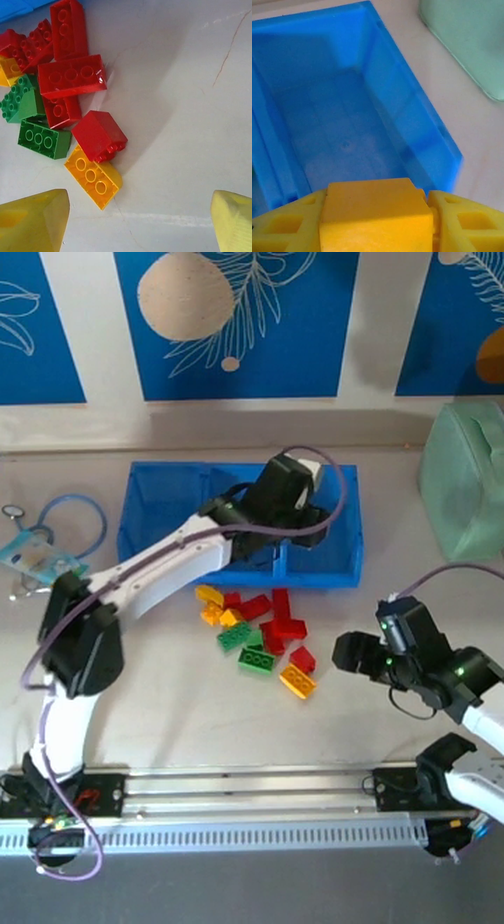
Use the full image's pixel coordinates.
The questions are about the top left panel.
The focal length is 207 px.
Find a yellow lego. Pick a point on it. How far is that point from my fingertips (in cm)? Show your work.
Where the fingertips would meet: at (140, 199), depth ≈ 9.4 cm
Yellow lego: at (94, 177), depth ≈ 20.9 cm
Forward = object depth − fingertip depth = 20.9 − 9.4 = 11.5 cm
Right of the fingertips ≈ -4.5 cm
Down from the fingertips ≈ 1.9 cm
Total distance = √(forward² + right² + down²) = √(11.5² + (-4.5)² + 1.9²) = 12.5 cm
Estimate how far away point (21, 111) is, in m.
0.235
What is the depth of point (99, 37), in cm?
22.8
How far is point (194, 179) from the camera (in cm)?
18.3
